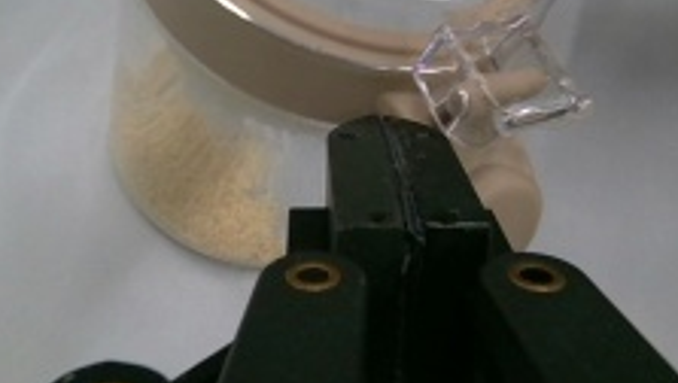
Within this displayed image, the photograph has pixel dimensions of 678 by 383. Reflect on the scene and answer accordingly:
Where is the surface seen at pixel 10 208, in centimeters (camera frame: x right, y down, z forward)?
(-8.3, 0.4, 16.4)

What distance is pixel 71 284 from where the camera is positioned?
6.34 inches

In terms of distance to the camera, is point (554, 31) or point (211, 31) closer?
point (211, 31)

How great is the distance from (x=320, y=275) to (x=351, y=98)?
40mm

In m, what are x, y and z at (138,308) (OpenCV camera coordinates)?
(-0.050, 0.029, 0.164)

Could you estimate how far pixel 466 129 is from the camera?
101 millimetres

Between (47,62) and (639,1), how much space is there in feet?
0.791

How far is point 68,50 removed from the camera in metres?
0.188

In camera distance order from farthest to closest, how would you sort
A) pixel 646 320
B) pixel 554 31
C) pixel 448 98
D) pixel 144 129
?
pixel 554 31 > pixel 646 320 > pixel 144 129 > pixel 448 98

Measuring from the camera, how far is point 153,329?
0.163 m

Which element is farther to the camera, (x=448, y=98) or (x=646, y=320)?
(x=646, y=320)

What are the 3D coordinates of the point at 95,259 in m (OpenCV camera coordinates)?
(-0.062, 0.017, 0.165)

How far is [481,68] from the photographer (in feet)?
0.336

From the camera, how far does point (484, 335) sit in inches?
2.90

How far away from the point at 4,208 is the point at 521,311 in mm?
140

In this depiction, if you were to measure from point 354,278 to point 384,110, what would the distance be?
0.041 metres

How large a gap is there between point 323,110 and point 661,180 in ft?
0.590

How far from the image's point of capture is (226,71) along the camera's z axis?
122mm

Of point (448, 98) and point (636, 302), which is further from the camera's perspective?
point (636, 302)

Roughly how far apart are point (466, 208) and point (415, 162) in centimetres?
1.4

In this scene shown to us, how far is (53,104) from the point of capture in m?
0.179

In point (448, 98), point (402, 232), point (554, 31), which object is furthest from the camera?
point (554, 31)

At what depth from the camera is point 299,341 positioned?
0.064 m
